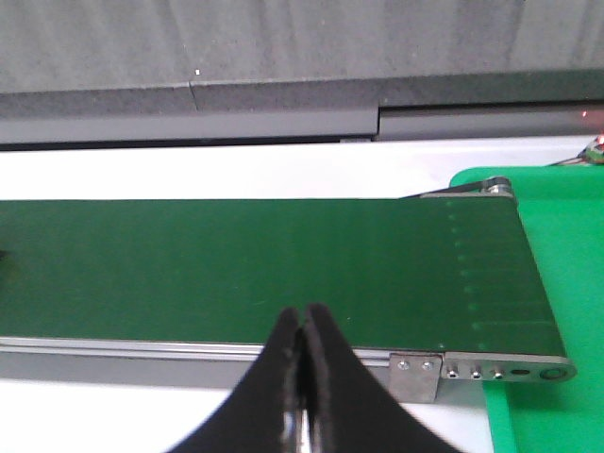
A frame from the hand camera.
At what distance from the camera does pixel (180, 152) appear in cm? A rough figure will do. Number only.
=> 61
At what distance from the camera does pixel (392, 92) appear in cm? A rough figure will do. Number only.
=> 53
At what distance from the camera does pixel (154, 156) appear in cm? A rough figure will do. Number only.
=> 61
